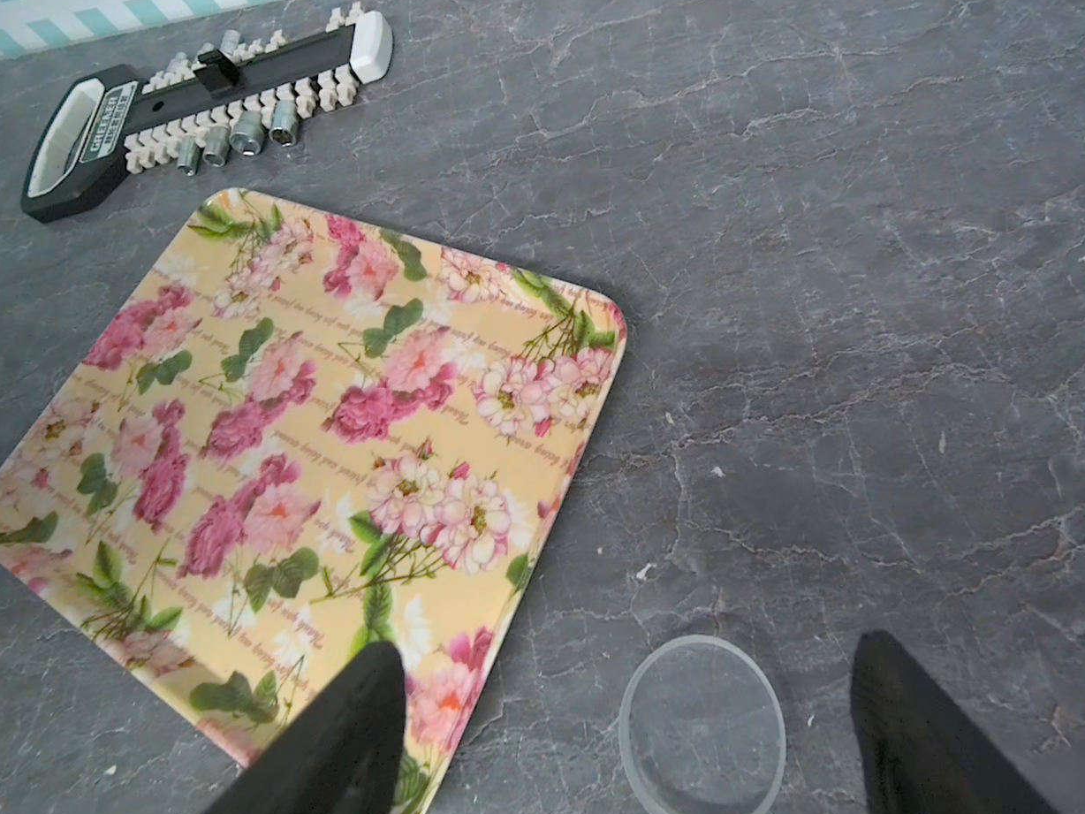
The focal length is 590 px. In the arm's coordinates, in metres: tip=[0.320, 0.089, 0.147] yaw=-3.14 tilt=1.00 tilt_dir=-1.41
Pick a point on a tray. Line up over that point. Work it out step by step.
Tray: pixel (299, 404)
Going straight down, the gripper lands at: (713, 702)
Offset right in the picture: about -0.201 m
Offset up in the picture: about 0.122 m
Picture right, in the arm's axes = (cos(yaw), sin(yaw)) = (cos(-3.14), sin(-3.14)) = (-1.000, -0.002)
Picture up, in the arm's axes = (-sin(yaw), cos(yaw)) = (0.002, -1.000)
Move = offset right * picture right + offset up * picture up = -0.201 * (-1.000, -0.002) + 0.122 * (0.002, -1.000) = (0.201, -0.122) m
Target = tip + move = (0.320, 0.089) + (0.201, -0.122) = (0.521, -0.033) m
Distance to move = sqrt(0.201^2 + (-0.122)^2) = 0.235 m
Lined up to begin with (within 0.02 m)? 0.235 >= 0.02, so no
